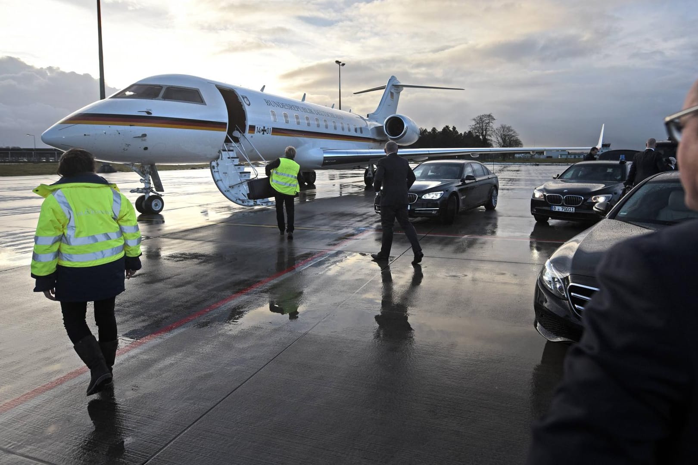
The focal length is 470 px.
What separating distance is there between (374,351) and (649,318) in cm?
339

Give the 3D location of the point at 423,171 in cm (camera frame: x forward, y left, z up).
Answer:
(1205, -192, 159)

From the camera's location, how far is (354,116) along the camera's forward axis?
2417 cm

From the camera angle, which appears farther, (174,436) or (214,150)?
(214,150)

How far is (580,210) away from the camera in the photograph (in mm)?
9922

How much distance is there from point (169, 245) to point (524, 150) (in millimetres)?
16372

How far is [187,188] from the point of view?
72.0 ft

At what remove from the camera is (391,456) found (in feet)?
8.71

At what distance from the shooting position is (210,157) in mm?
13492

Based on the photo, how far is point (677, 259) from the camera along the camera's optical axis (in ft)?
2.64

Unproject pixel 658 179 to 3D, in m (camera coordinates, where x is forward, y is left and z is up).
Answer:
(5.48, -3.63, 0.63)

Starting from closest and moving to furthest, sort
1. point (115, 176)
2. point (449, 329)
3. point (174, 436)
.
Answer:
point (174, 436) < point (449, 329) < point (115, 176)

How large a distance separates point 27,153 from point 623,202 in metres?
69.7

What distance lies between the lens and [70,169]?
3393mm

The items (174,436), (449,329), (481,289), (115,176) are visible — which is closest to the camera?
(174,436)

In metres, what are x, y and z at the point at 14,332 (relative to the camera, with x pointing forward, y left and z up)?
(4.55, 3.27, -0.97)

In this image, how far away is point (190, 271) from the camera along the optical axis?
270 inches

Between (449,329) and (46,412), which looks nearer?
(46,412)

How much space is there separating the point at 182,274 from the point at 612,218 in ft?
18.4

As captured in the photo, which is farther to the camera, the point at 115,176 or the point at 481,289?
the point at 115,176

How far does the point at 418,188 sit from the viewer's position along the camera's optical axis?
35.0 feet

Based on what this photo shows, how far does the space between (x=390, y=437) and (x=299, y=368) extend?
1115 millimetres

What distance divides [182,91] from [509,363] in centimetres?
1176
